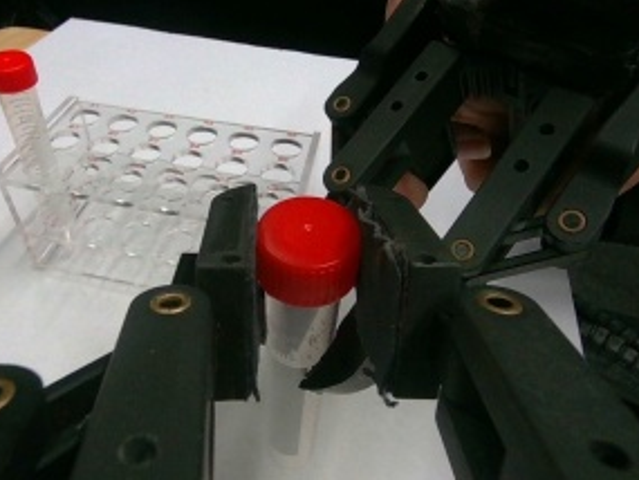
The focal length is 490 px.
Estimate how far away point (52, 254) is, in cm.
28.3
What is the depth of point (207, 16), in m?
1.087
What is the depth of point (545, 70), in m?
0.119
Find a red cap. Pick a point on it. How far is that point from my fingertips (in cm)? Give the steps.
Where the fingertips would meet: at (305, 239), depth ≈ 11.2 cm
Red cap: at (7, 66), depth ≈ 20.8 cm
Forward = object depth - fingertip depth = 20.8 - 11.2 = 9.6 cm
Right of the fingertips ≈ -11.8 cm
Down from the fingertips ≈ -6.9 cm
Total distance = sqrt(forward^2 + right^2 + down^2) = sqrt(9.6^2 + (-11.8)^2 + (-6.9)^2) = 16.7 cm
